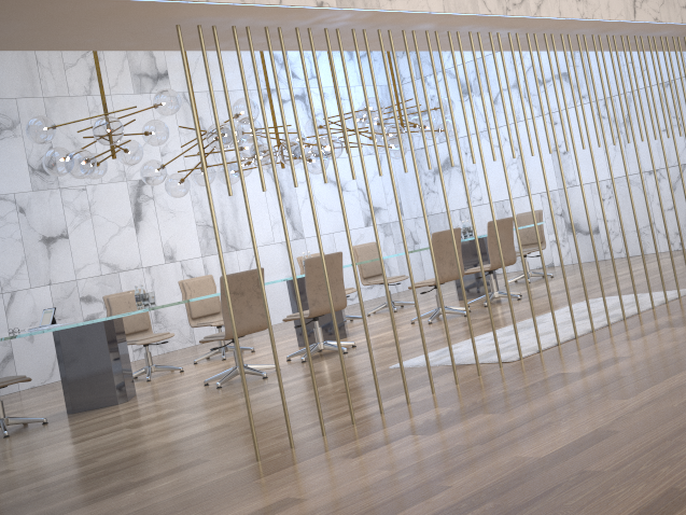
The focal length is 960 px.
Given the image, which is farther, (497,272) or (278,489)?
(497,272)

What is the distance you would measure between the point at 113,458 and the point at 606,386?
317cm

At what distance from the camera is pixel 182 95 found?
14494 millimetres

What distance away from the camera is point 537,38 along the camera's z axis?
8.08 meters

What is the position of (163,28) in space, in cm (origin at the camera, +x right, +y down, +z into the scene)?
(-104, -133, 554)

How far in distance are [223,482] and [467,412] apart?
1432 millimetres

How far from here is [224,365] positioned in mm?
10625

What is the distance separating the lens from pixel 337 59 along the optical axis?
16.7 m

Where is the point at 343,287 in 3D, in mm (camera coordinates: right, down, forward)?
(3, 297, 9729)

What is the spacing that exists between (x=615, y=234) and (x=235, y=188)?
19.7ft

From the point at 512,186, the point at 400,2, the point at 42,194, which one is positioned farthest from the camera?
the point at 512,186

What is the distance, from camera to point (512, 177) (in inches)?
635

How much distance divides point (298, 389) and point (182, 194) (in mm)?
3836

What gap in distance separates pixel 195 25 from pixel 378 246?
5.82ft

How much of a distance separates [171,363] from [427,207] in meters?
7.06

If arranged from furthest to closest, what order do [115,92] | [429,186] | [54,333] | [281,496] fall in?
[429,186] > [115,92] > [54,333] > [281,496]

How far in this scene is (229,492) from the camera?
4770 millimetres

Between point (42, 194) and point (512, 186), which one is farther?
point (512, 186)

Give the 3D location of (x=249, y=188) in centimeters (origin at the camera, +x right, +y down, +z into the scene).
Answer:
(-147, -110, 1512)

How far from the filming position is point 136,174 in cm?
1384

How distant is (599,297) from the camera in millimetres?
9771

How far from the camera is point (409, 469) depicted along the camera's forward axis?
14.7 ft

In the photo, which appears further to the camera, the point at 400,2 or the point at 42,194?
the point at 42,194
